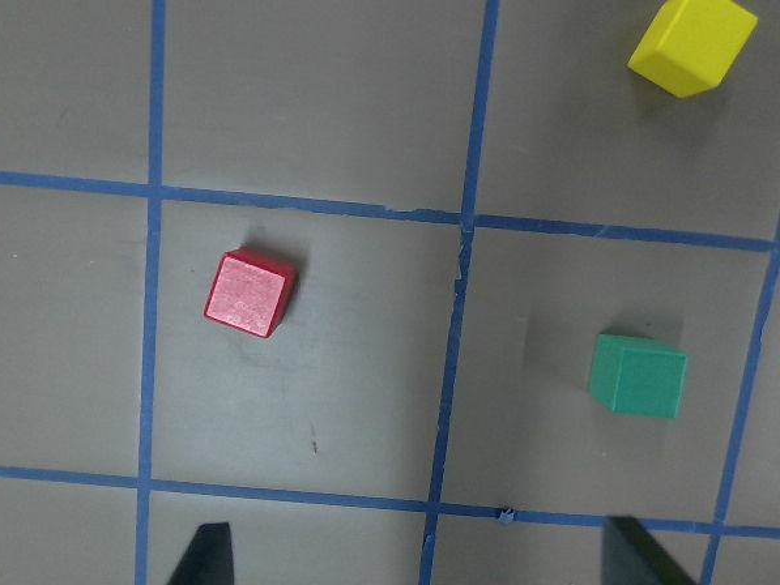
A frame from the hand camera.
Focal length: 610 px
> Quick check: fingertips to the red block, along the approach axis, how far (centimetres)?
About 26.8 centimeters.
> Horizontal alignment with the red block requires moving which way, left or right?
Left.
